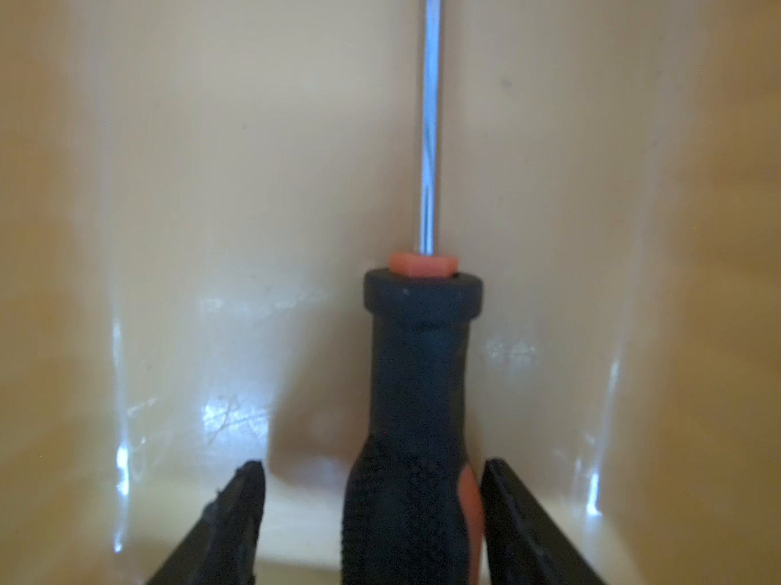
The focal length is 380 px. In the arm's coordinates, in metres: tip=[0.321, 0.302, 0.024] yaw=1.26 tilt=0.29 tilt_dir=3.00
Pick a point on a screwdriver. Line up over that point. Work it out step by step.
Screwdriver: at (415, 374)
Going straight down, the gripper lands at: (372, 471)
Offset right in the picture ~ 0.010 m
Offset up in the picture ~ 0.028 m
Picture right, in the arm's axes = (cos(yaw), sin(yaw)) = (cos(1.26), sin(1.26)) = (0.306, 0.952)
Picture up, in the arm's axes = (-sin(yaw), cos(yaw)) = (-0.952, 0.306)
Move = offset right * picture right + offset up * picture up = 0.010 * (0.306, 0.952) + 0.028 * (-0.952, 0.306) = (-0.024, 0.018) m
Target = tip + move = (0.321, 0.302) + (-0.024, 0.018) = (0.297, 0.320) m
Length of the move = sqrt((-0.024)**2 + 0.018**2) = 0.030 m
Lined up before moving (within 0.02 m)? 0.030 >= 0.02, so no
